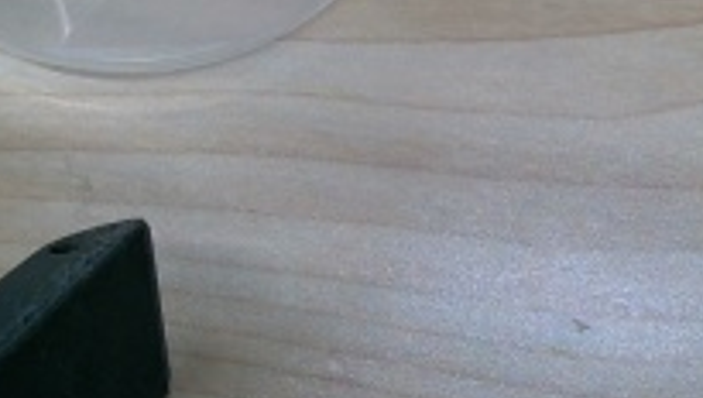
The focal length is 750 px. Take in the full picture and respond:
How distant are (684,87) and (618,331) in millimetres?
43

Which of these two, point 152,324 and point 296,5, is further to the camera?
point 296,5

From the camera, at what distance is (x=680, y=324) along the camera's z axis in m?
0.098

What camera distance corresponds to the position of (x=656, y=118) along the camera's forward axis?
113 millimetres

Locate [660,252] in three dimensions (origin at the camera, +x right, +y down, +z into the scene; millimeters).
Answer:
(45, 8, 103)

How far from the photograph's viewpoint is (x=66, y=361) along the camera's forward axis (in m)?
0.074

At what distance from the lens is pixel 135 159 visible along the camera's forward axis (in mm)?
118

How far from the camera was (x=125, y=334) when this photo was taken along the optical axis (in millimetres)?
84

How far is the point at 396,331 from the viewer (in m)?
0.102

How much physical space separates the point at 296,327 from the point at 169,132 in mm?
38

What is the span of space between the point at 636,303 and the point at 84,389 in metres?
0.070

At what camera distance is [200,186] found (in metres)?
0.115

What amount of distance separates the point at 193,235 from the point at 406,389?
3.9 centimetres

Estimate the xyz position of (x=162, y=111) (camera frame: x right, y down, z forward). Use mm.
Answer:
(-29, -14, 122)

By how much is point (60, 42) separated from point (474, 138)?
7.0 centimetres

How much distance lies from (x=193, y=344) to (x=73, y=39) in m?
0.058

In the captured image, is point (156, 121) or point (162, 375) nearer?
point (162, 375)

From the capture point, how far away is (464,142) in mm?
114

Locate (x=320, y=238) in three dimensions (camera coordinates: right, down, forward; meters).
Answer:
(-0.004, 0.006, 0.109)

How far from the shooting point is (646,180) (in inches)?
4.26
